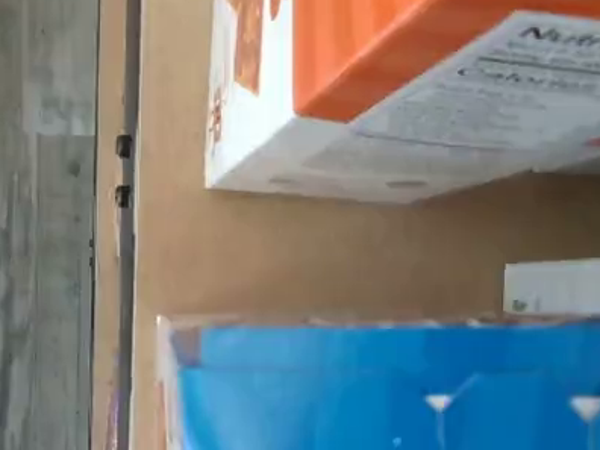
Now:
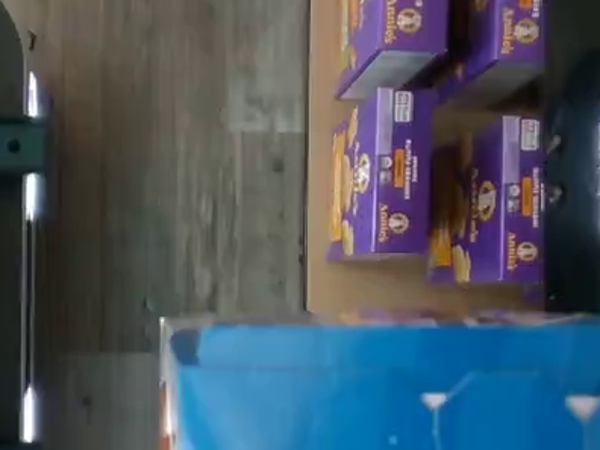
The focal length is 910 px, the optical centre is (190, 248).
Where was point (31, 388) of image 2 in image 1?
out of view
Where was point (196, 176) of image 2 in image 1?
out of view
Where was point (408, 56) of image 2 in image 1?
hidden
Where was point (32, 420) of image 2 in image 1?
out of view
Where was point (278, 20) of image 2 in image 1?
[75, 24]
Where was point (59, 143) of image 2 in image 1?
out of view
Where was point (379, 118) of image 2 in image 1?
hidden
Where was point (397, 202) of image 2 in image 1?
hidden
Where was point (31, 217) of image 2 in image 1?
out of view
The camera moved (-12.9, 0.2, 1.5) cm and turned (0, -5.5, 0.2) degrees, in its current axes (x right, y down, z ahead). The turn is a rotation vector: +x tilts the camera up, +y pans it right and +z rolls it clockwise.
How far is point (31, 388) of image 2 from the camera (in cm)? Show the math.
Same point in image 1: out of view, so can't triangulate
Estimated depth ≈ 71.2 cm
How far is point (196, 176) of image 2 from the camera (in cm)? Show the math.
Same point in image 1: out of view, so can't triangulate
Estimated depth ≈ 101.2 cm
